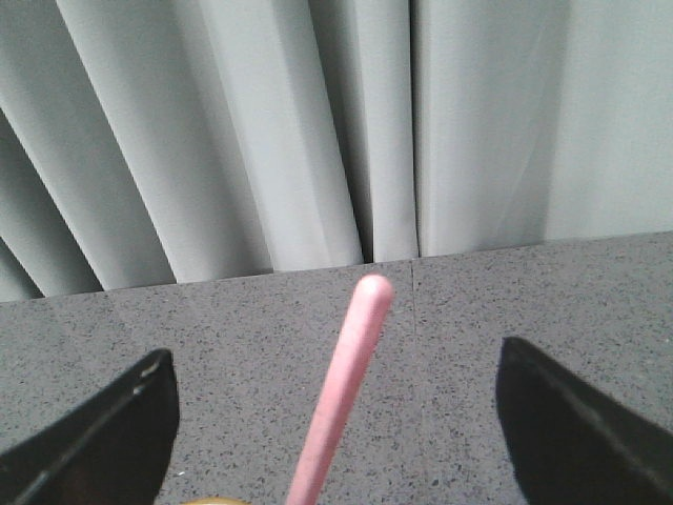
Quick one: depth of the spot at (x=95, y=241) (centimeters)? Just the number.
50.3

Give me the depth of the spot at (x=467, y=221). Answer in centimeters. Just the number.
45.3

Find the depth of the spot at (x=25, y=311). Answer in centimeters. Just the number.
51.6

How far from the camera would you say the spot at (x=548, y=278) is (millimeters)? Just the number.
418

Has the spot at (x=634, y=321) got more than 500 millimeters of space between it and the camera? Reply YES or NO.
NO

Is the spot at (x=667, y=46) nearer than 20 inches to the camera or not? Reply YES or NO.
YES

